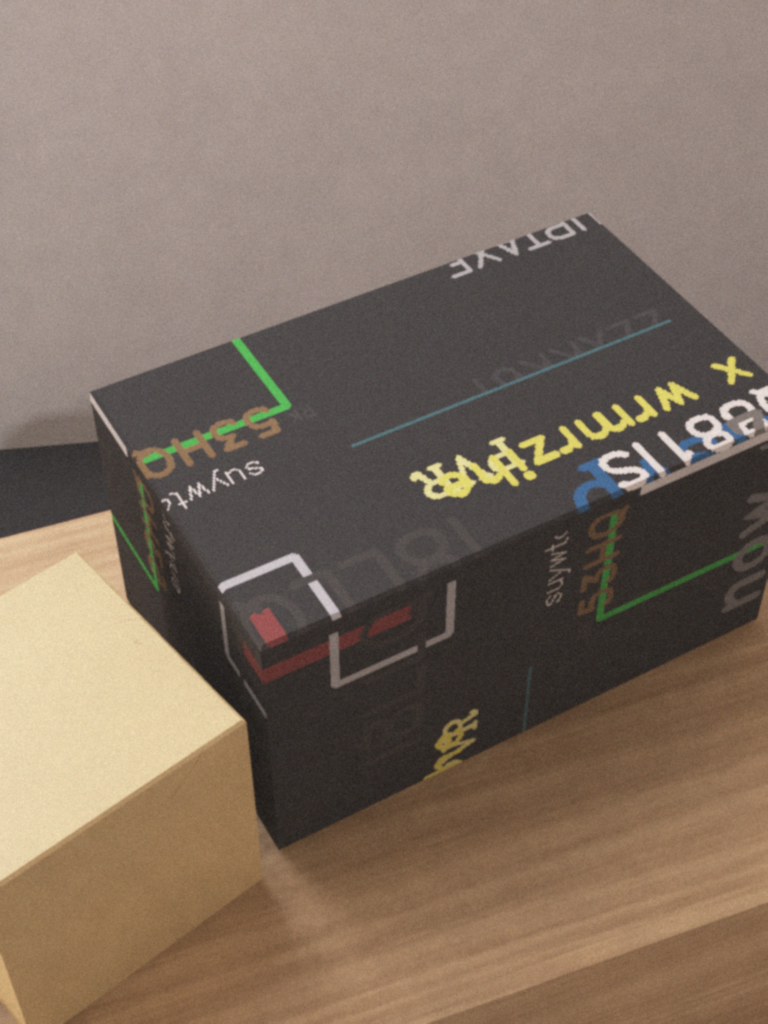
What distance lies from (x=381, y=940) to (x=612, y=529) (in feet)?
0.31

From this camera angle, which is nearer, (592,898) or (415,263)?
(592,898)

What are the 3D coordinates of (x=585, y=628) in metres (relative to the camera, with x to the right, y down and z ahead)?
(0.043, 0.025, 0.341)

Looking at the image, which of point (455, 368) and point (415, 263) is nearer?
point (455, 368)

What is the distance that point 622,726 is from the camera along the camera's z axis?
1.175ft

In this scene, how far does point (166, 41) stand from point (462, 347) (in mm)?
416

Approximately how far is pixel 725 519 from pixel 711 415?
25mm

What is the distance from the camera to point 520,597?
1.049 ft

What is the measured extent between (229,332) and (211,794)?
21.72 inches

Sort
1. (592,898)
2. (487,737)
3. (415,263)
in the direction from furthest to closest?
(415,263) > (487,737) > (592,898)

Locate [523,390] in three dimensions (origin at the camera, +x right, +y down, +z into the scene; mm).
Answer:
(29, -25, 334)

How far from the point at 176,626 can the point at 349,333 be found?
73 millimetres

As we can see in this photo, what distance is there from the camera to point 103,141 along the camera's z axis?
73.8 cm

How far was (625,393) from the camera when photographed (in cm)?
33.3

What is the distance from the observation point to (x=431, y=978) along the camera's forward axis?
31.6cm

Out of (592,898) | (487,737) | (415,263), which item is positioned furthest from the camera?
(415,263)

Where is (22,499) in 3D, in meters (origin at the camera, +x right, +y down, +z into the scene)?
(-0.190, -0.007, 0.842)

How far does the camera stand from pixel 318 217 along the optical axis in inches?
30.83

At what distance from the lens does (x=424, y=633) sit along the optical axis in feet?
1.02

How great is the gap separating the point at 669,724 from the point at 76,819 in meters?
0.14

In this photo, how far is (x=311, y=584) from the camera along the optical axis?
0.30 meters

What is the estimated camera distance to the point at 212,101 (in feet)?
2.39

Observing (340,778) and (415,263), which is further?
(415,263)
